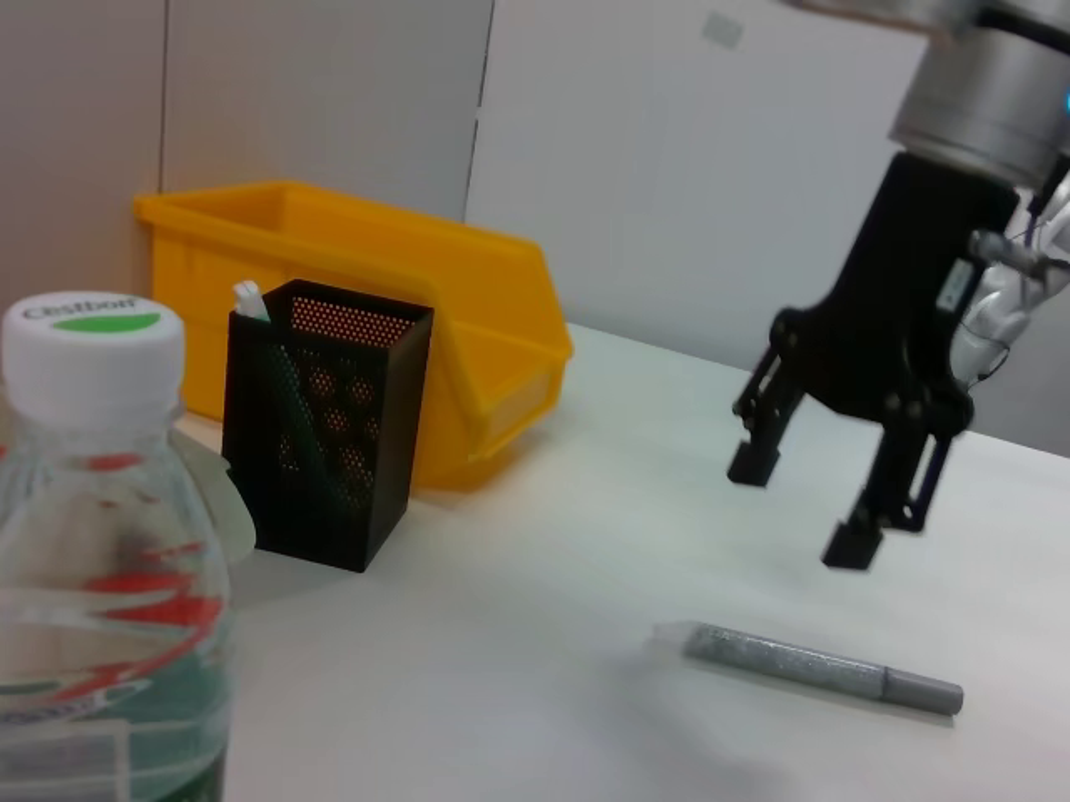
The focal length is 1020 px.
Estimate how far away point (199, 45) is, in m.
0.561
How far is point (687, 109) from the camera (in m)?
0.853
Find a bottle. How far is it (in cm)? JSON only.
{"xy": [101, 550], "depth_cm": 19.4}
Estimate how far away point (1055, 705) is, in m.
0.458
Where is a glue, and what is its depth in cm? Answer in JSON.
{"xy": [818, 670], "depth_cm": 43.6}
